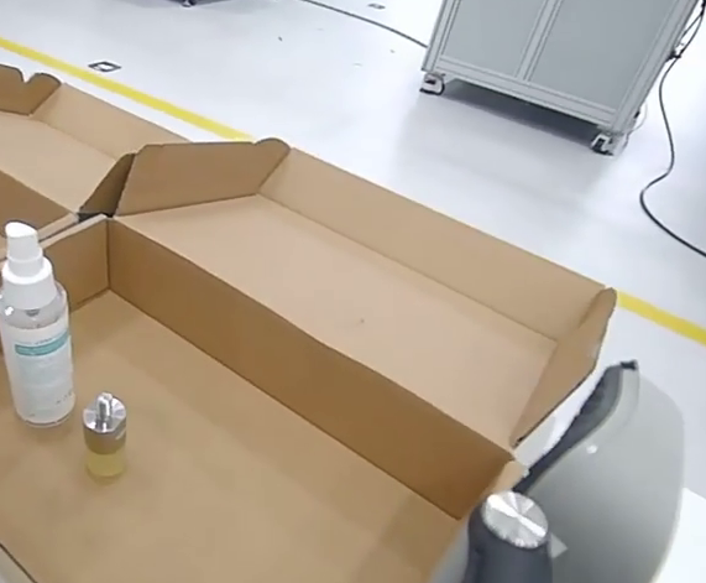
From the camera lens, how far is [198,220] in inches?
18.75

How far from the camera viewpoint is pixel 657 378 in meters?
1.685

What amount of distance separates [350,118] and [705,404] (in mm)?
1611

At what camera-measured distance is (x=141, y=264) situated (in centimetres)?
42.8

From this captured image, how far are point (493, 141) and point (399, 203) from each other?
2244 millimetres

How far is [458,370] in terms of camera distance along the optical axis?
15.99 inches

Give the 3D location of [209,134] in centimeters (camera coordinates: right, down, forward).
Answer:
(-52.2, -56.9, 211.5)

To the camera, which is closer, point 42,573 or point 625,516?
point 625,516

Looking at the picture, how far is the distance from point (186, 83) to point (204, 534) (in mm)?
2457

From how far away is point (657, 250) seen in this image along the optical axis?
225.2cm

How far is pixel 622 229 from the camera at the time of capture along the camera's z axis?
7.621ft

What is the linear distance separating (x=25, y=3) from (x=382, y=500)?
3.494 metres

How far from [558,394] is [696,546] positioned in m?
0.161

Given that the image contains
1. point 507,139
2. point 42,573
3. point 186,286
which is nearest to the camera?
point 42,573

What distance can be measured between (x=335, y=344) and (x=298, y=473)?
0.086 metres

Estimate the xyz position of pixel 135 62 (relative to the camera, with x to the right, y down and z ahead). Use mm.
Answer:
(-954, -1014, 2525)

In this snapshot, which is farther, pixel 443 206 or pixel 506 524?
pixel 443 206

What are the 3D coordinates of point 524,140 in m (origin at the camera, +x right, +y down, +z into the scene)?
(0.711, -0.644, 2.791)

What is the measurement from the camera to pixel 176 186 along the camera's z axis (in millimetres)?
478

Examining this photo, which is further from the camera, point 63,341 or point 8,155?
point 8,155

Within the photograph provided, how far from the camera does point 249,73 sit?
2.714 meters

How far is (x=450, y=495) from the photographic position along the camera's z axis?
14.69 inches

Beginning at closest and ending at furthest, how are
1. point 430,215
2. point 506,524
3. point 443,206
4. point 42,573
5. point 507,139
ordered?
1. point 506,524
2. point 42,573
3. point 430,215
4. point 443,206
5. point 507,139
